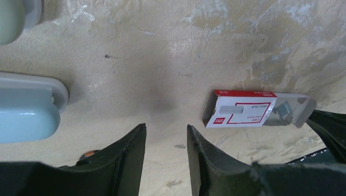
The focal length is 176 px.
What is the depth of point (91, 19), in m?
0.111
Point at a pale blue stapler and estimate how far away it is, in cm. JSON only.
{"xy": [24, 110], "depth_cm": 9.7}
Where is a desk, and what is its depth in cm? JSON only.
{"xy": [163, 48], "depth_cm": 13.2}
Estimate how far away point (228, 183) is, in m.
0.046
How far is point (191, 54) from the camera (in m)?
0.139
